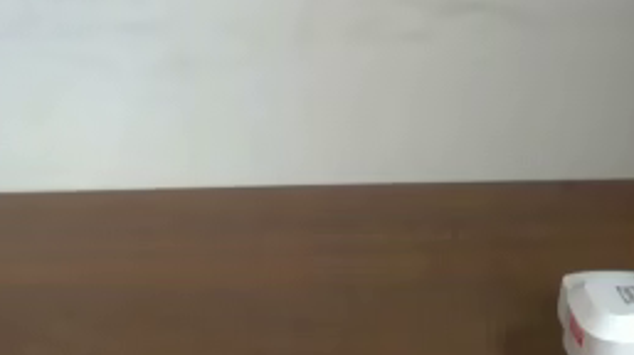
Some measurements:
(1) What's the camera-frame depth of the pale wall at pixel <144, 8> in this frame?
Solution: 582 millimeters
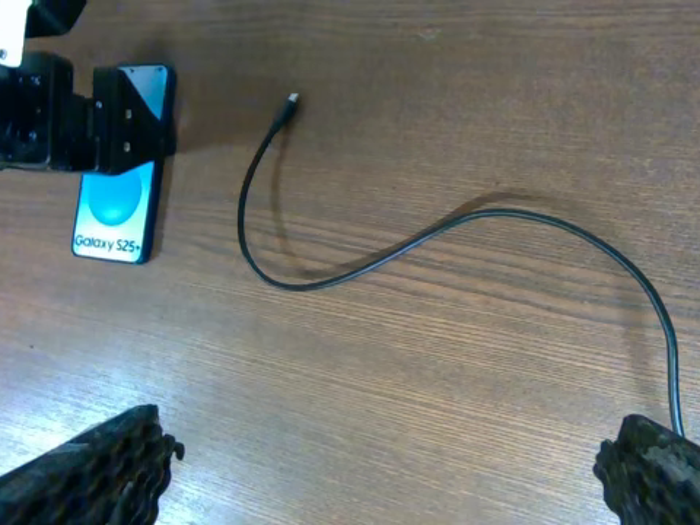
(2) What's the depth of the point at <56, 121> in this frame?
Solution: 298 millimeters
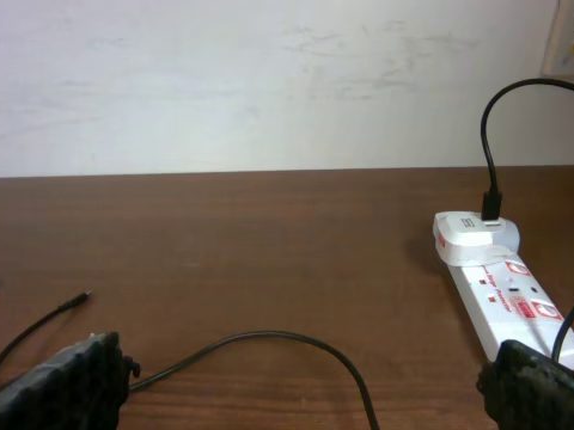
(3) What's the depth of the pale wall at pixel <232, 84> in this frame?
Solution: 570 millimeters
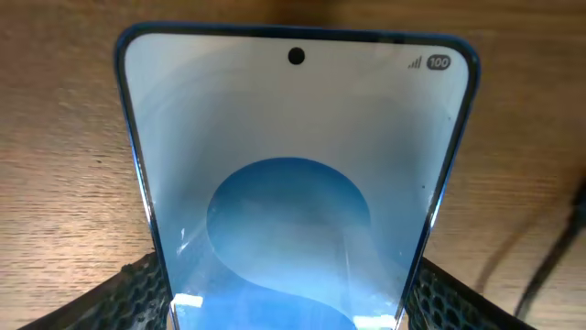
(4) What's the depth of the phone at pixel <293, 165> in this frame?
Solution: 68 millimeters
